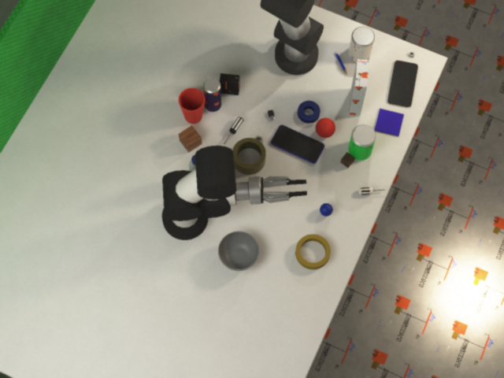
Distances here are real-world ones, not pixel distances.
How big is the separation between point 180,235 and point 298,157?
17.57 inches

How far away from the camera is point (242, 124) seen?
9.954 ft

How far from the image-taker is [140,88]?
10.143 ft

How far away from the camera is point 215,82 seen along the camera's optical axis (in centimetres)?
295.0

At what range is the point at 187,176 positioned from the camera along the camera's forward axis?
8.755 ft

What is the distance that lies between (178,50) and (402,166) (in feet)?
4.068

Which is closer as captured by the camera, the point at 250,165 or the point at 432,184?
the point at 250,165

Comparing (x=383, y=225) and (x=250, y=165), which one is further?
(x=383, y=225)

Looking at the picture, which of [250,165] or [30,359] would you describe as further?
[250,165]

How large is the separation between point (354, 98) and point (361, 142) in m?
0.147

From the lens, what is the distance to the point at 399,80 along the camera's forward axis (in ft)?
10.166

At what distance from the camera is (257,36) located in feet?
10.392

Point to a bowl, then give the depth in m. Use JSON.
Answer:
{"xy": [239, 250], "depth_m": 2.881}

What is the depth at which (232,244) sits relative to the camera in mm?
2882

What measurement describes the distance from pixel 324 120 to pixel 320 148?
87 mm

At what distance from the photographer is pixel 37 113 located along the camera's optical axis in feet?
10.024

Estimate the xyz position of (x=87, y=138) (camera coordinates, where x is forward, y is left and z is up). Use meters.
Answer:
(3.023, 0.514, 0.156)

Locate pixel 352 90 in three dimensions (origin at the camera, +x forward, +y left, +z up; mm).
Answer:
(3003, -311, 306)
